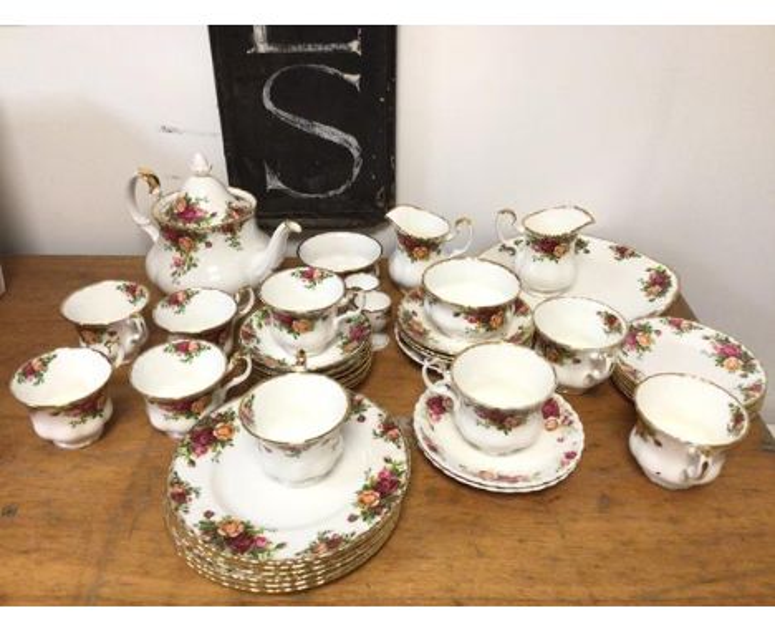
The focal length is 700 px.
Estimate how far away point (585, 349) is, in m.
0.900
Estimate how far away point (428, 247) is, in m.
1.042
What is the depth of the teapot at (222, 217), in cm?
96.0
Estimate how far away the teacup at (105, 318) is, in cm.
94.0
